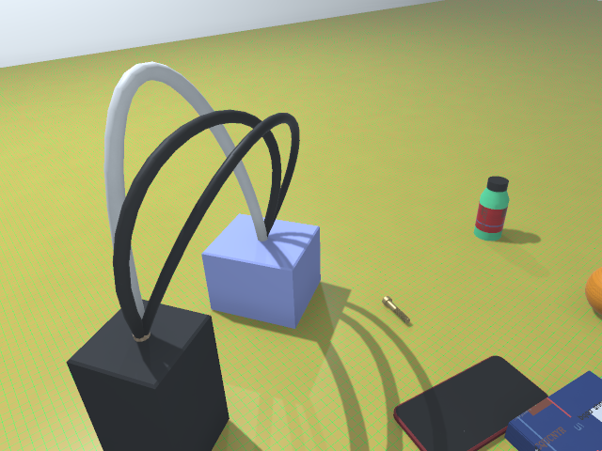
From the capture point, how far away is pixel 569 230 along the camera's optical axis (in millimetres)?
767

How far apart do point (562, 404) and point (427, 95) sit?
1171 millimetres

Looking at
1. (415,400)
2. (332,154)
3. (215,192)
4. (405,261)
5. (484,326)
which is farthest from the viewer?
(332,154)

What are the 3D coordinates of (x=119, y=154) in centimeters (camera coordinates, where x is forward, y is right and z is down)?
(32.8, -12.8, -5.0)

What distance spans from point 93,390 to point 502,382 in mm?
405

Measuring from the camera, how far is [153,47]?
234.4 centimetres

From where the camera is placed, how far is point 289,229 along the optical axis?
61.8 cm

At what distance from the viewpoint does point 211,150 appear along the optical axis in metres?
1.12

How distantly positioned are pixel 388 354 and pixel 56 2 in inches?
88.87

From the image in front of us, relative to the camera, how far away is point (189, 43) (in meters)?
2.40

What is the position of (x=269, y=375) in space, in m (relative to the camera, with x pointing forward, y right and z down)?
(0.530, -0.036, 0.171)

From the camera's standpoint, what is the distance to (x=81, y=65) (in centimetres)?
203.0

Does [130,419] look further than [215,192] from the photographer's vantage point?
Yes

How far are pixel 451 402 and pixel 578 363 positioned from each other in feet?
0.56

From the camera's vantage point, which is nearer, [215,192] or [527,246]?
[215,192]

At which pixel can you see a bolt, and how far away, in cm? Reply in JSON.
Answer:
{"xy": [395, 309], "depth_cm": 60.4}

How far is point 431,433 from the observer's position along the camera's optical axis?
17.77 inches

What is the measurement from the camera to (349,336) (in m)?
0.58
